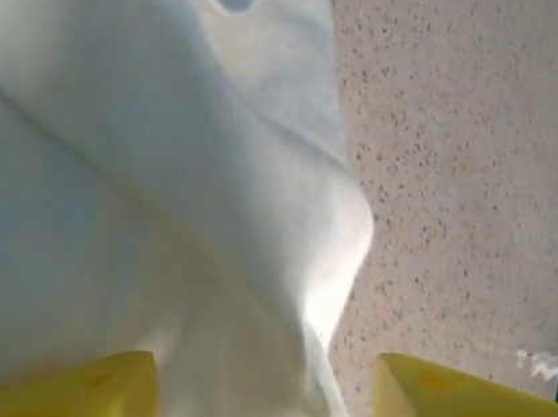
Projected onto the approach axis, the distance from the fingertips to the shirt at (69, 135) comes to 24 millimetres.
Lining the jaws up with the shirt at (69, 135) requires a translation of 37 millimetres left and 37 millimetres up.
